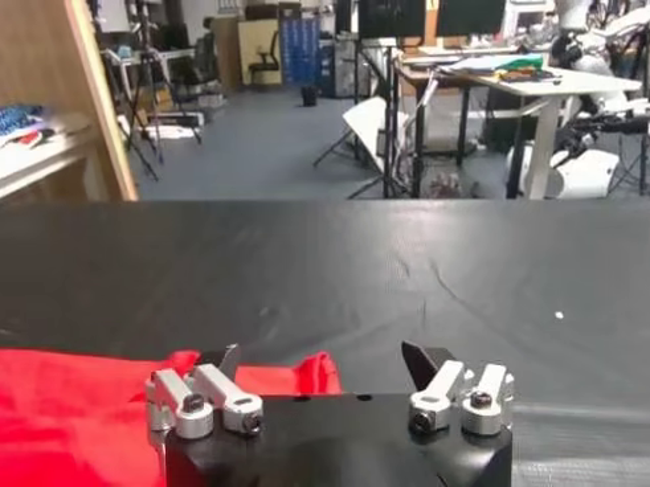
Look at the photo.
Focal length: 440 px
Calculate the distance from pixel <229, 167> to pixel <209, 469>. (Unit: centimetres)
353.2 centimetres
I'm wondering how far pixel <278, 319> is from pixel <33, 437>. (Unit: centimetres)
19.0 centimetres
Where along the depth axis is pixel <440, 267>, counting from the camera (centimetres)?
43.9 centimetres
